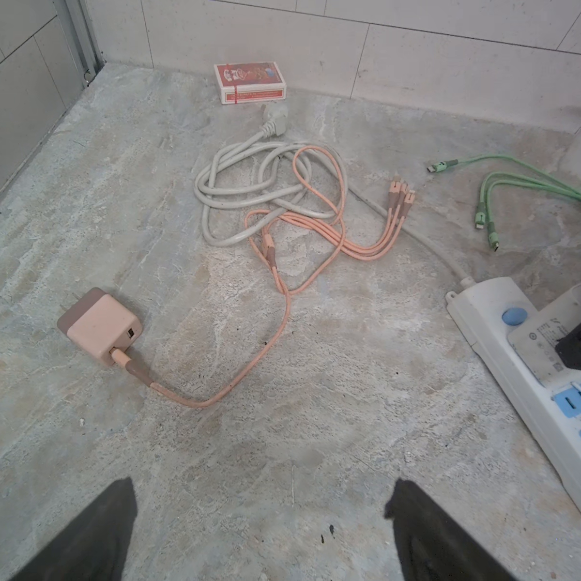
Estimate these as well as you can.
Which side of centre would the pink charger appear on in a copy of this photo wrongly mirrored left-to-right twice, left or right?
Left.
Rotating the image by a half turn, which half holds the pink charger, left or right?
Right.
